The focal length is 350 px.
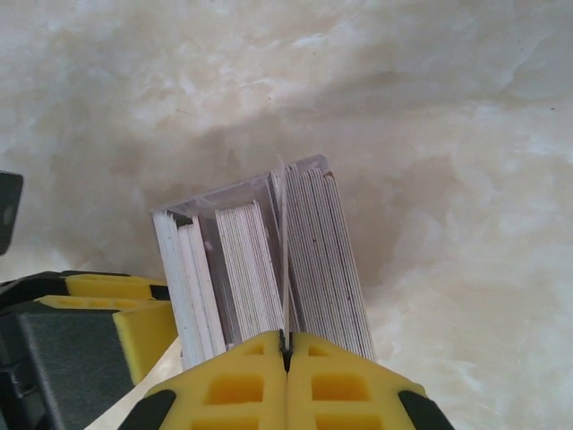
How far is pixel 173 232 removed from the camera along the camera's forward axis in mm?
167

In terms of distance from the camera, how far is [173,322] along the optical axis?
7.06 inches

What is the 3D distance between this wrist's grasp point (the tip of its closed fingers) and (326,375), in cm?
2.4

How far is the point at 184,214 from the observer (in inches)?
6.56

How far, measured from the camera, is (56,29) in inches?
10.15

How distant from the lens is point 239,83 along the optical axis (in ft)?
0.71

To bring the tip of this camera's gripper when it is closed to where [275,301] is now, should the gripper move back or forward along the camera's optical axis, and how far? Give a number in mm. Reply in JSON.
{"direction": "forward", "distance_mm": 46}

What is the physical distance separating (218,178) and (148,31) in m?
0.11

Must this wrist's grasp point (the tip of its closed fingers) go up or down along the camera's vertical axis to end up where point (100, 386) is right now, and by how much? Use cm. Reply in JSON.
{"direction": "down", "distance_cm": 3.7}

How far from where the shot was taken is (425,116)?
0.19m

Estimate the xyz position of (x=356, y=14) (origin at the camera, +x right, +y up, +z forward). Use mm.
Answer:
(39, 114, 195)

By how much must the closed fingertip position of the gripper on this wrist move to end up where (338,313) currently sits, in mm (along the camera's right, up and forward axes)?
(19, 0, 37)

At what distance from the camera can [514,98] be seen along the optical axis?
0.570 ft

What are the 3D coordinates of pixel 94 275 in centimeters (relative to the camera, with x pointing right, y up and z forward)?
(-11.4, -3.3, 20.7)

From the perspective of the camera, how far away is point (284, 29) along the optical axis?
20.7 centimetres

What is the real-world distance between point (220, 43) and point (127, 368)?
19.0 centimetres

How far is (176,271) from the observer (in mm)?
167

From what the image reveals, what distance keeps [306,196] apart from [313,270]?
28 mm

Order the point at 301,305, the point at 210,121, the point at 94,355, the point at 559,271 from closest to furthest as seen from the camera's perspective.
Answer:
1. the point at 301,305
2. the point at 94,355
3. the point at 559,271
4. the point at 210,121

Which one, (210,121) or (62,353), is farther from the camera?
(210,121)

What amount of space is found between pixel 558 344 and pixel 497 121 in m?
0.11

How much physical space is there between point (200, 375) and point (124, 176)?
209mm

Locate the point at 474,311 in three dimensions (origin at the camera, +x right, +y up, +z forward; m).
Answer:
(0.098, -0.048, 0.182)

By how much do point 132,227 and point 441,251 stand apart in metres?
0.20

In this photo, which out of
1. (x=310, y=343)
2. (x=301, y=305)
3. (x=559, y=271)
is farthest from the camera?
(x=559, y=271)

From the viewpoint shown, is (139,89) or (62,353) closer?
(62,353)

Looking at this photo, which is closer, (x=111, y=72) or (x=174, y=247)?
(x=174, y=247)
